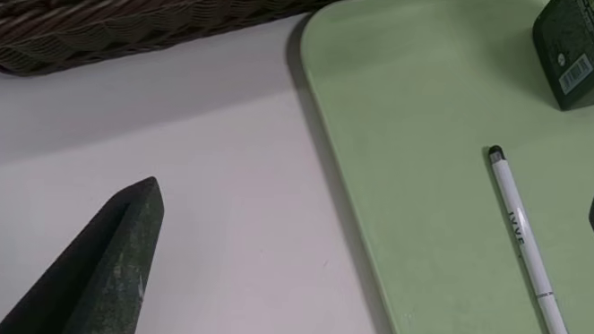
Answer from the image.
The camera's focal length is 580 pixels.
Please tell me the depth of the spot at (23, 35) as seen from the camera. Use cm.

It's 25.5 centimetres away.

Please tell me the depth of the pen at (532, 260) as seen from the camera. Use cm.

It's 31.9 centimetres away.

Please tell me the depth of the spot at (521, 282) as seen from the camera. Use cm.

It's 32.1 centimetres away.

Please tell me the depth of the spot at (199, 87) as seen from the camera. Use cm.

It's 35.6 centimetres away.

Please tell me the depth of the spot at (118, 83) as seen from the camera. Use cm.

It's 35.5 centimetres away.

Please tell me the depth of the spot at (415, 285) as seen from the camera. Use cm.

It's 31.7 centimetres away.

